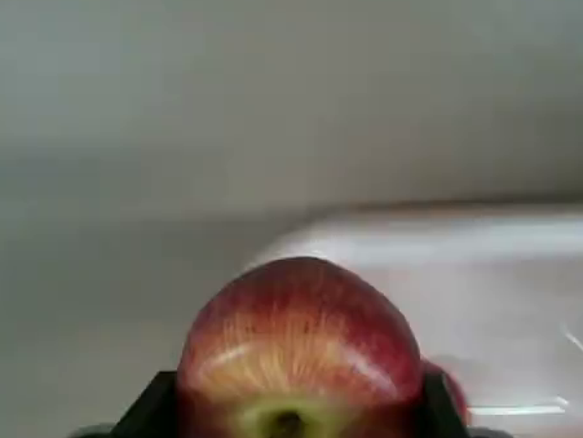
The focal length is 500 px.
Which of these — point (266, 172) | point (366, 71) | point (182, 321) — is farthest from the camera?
point (182, 321)

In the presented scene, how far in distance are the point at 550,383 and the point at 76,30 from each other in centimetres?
45.0

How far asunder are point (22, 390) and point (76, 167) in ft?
0.67

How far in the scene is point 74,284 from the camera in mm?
408

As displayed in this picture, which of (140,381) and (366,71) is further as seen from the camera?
(140,381)

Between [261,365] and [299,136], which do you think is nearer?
[261,365]

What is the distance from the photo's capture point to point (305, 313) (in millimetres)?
127

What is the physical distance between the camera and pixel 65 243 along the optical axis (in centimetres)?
40.0

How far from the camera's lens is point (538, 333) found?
38.5 cm

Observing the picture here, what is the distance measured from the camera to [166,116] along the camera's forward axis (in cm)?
36.8

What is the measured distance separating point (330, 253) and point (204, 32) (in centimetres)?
17.6

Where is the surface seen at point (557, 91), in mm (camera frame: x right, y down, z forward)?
(186, -90, 338)

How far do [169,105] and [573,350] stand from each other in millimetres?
366

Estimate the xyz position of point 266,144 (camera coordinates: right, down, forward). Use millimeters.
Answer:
(-17, -54, 366)

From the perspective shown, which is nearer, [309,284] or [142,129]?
[309,284]

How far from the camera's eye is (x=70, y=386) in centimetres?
43.3

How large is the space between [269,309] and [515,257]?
0.982 ft

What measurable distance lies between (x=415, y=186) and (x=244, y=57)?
152mm

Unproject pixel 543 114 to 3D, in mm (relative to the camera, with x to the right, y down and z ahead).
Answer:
(179, -74, 343)

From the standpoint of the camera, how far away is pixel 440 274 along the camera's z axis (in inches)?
14.91

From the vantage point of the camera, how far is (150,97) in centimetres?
36.5

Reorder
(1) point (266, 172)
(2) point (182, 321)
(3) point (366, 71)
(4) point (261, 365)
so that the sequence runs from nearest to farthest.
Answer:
(4) point (261, 365) < (3) point (366, 71) < (1) point (266, 172) < (2) point (182, 321)

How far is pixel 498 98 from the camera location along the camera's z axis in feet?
1.13
